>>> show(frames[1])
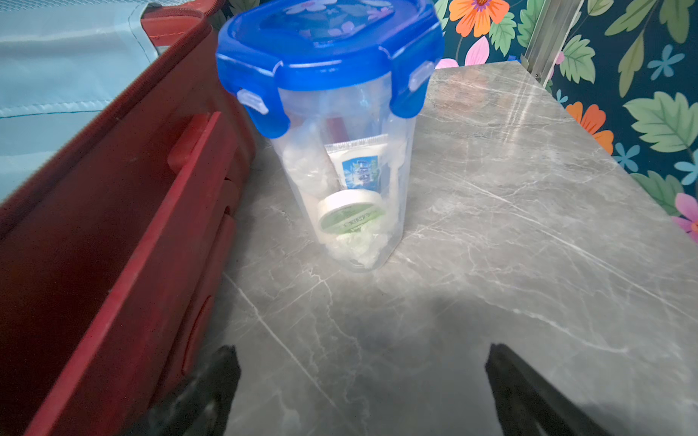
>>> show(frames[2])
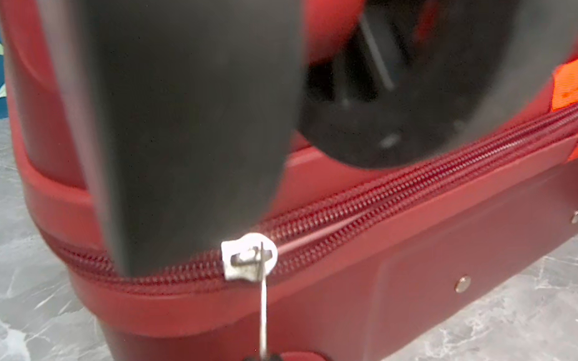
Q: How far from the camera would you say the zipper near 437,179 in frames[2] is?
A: Maybe 6.3 inches.
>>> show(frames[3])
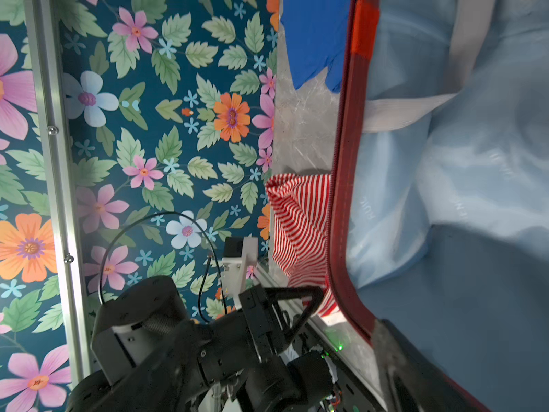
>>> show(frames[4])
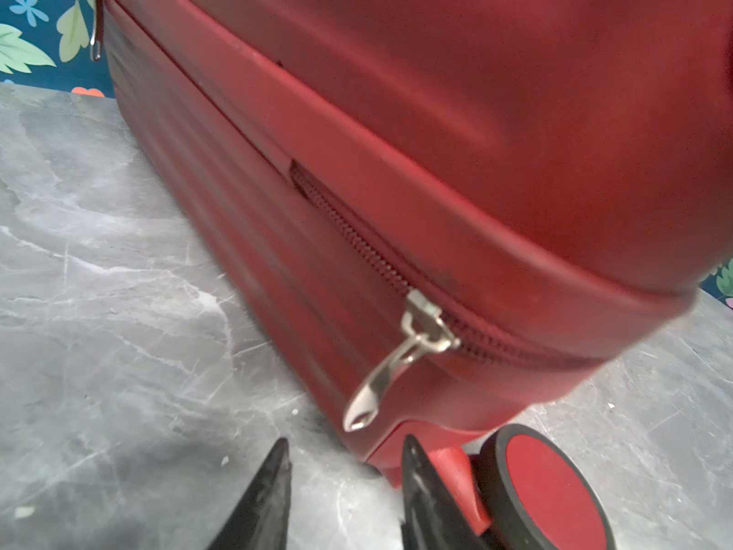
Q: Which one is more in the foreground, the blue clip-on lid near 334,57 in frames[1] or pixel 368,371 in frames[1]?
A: The blue clip-on lid near 334,57 in frames[1] is in front.
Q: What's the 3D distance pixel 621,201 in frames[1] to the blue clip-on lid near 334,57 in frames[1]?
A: Just about 10.7 inches.
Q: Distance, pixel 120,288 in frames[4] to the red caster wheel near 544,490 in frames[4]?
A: About 9.5 inches.
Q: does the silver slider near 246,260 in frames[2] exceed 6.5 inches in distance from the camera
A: no
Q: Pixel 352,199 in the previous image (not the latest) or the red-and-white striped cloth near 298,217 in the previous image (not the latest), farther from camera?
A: The red-and-white striped cloth near 298,217 in the previous image (not the latest), I'd say.
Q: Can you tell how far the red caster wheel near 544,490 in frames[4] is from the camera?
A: Looks like 5.0 inches.
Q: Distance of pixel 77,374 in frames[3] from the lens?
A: 19.3 inches or so.
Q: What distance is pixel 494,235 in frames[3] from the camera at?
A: About 7.3 inches.
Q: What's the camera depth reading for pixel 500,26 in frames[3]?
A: Maybe 6.6 inches.
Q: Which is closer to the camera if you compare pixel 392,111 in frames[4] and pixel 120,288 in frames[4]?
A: It looks like pixel 392,111 in frames[4] is nearer.
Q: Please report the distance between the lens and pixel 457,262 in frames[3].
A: About 7.7 inches from the camera.
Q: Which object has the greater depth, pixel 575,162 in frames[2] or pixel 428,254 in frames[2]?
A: Looks like pixel 575,162 in frames[2].
